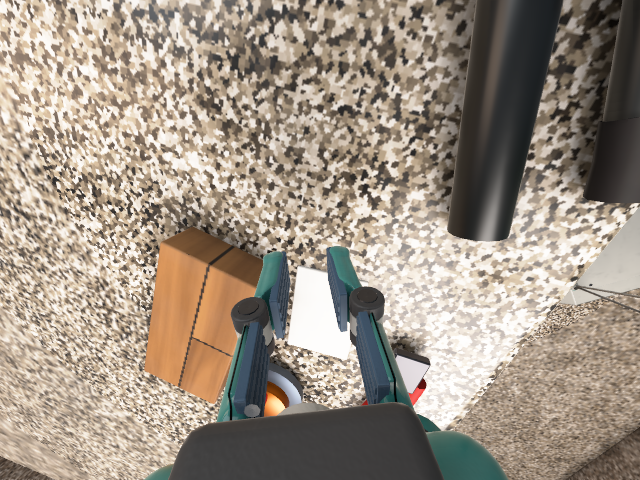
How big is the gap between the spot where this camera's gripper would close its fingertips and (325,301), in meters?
0.076

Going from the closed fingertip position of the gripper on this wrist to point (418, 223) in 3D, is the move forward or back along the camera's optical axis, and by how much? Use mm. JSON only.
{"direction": "forward", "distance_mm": 32}

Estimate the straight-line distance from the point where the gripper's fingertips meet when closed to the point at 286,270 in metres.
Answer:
0.014

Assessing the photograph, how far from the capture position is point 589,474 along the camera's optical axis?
3.980ft

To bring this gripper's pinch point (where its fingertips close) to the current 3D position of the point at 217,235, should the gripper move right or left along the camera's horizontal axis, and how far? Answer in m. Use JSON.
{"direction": "left", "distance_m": 0.082}

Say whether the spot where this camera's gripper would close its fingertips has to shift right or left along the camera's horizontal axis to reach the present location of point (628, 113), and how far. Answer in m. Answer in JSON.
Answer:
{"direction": "right", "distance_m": 0.148}

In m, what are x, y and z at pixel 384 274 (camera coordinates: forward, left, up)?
(0.186, -0.051, -0.027)

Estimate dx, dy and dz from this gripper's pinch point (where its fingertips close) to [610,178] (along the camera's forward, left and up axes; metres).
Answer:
(-0.016, -0.153, 0.054)

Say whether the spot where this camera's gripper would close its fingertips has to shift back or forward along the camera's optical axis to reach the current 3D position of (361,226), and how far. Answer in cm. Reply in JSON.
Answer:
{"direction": "forward", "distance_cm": 4.1}

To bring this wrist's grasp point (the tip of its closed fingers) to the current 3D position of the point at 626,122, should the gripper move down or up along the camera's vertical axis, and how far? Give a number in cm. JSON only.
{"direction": "up", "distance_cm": 7.7}

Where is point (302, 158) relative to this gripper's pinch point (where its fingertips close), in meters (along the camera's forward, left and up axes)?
(0.030, 0.006, 0.080)

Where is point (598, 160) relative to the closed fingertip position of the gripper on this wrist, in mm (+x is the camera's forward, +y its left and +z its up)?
(-13, -150, 64)

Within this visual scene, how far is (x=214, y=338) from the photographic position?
19.9 centimetres

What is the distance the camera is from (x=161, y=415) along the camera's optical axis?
0.336m

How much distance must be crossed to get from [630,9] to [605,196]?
0.262 ft

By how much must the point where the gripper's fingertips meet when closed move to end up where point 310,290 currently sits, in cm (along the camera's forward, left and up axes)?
(6.8, 0.2, -2.1)

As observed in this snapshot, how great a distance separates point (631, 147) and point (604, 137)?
0.011 m

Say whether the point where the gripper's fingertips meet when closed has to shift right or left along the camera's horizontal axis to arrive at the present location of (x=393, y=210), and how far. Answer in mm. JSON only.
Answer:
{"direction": "right", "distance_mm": 58}

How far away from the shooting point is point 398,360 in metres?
0.196
